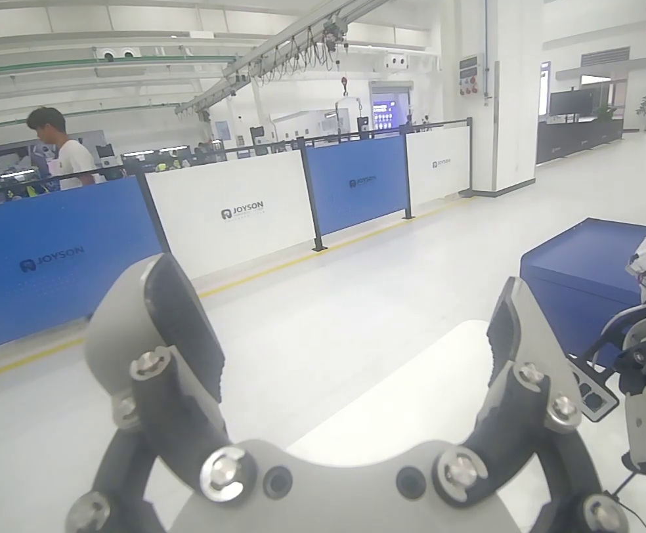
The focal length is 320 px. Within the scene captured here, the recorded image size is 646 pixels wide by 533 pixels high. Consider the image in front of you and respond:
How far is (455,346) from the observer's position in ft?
2.331

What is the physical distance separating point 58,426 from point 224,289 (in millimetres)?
1541

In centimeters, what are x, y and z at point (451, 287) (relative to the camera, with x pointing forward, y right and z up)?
(233.1, 98.1, -15.8)

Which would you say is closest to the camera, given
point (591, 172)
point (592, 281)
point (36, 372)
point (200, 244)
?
point (592, 281)

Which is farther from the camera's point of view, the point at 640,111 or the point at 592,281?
the point at 640,111

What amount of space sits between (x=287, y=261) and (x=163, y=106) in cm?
407.1

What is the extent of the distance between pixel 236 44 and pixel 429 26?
350.3cm

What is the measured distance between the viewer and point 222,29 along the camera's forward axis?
209.27 inches

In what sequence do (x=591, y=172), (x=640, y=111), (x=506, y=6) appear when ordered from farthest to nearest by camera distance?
(x=640, y=111) → (x=591, y=172) → (x=506, y=6)

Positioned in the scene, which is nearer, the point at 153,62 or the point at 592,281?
the point at 592,281

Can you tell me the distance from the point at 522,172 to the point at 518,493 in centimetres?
515.6

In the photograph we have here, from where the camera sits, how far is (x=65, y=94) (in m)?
4.768

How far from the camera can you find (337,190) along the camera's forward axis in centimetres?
347.5

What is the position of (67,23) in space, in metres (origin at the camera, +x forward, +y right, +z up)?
(4.272, -3.570, 3.378)

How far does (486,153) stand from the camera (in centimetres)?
425.3

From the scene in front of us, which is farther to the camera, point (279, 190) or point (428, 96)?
point (428, 96)

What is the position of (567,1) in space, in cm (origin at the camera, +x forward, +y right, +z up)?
(509.6, 455.9, 499.3)

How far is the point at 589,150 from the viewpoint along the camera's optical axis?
18.703 ft

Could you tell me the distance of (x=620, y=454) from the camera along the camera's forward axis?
16.16 inches

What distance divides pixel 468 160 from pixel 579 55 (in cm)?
380.5

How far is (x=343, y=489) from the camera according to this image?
61 mm

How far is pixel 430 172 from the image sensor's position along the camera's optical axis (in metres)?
4.145

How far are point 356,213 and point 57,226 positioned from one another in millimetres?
2714
